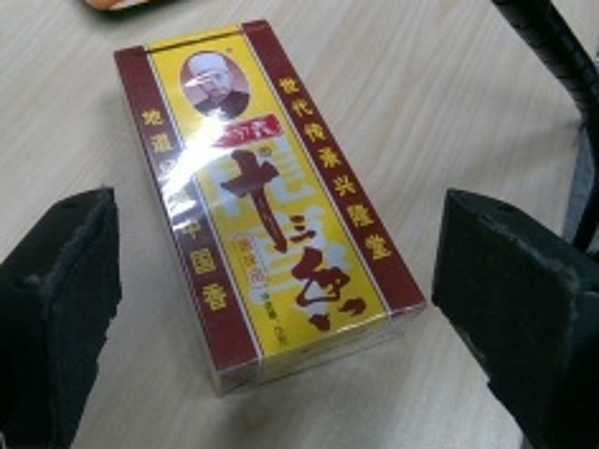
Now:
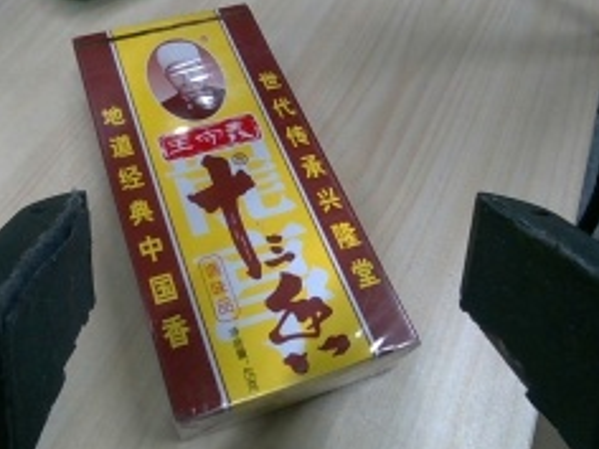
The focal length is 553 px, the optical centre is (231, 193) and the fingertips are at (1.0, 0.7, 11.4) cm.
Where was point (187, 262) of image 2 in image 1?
[222, 239]
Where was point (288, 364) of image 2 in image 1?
[312, 323]
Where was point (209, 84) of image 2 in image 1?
[236, 89]
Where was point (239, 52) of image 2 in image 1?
[261, 61]
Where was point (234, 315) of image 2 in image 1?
[265, 283]
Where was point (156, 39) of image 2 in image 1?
[187, 51]
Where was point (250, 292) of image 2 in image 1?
[277, 264]
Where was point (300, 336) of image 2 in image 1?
[323, 299]
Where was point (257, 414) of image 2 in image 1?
[286, 372]
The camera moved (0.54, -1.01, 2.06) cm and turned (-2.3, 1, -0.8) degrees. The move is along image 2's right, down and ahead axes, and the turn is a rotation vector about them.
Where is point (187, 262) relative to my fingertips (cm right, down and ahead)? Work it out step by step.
Same point in image 1: (222, 239)
Lens distortion: small
Corrected for the turn = (222, 239) rotated by (2.3, -1, 0.8) degrees = (212, 217)
Shift in y = 217 - 262 = -45 px
Pixels from centre = 217 - 193 = 24 px
Depth = (focal length · move down - pixels from centre · move ahead) / shift = (553 · (-1.01) - 24 · 2.06) / (-45) = (-558.53 - 49.44) / (-45) = -607.97 / (-45) = 13.5 cm
Right of the camera = (x - centre x) · depth / focal length = (187 - 231) · 13.5 / 553 = -1.1 cm
Down from the camera = (y - centre y) · depth / focal length = (262 - 193) · 13.5 / 553 = 1.7 cm
From the fingertips = (right, down, depth) - fingertips = (-1.1, 1.7, 13.5) - (1.0, 0.7, 11.4) = (-2.1, 1.0, 2.1) cm
Between the fingers? no
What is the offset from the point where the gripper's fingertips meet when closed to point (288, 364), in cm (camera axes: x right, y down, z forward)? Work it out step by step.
Same point in image 1: (312, 323)
Lens distortion: small
Corrected for the turn = (312, 323) rotated by (2.3, -1, 0.8) degrees = (300, 301)
Shift in y = 301 - 364 = -63 px
Pixels from centre = 301 - 193 = 108 px
Depth = (focal length · move down - pixels from centre · move ahead) / shift = (553 · (-1.01) - 108 · 2.06) / (-63) = (-558.53 - 222.48) / (-63) = -781.01 / (-63) = 12.4 cm
Right of the camera = (x - centre x) · depth / focal length = (288 - 231) · 12.4 / 553 = 1.3 cm
Down from the camera = (y - centre y) · depth / focal length = (364 - 193) · 12.4 / 553 = 3.8 cm
From the fingertips = (right, down, depth) - fingertips = (1.3, 3.8, 12.4) - (1.0, 0.7, 11.4) = (0.3, 3.1, 1.0) cm
Between the fingers? no
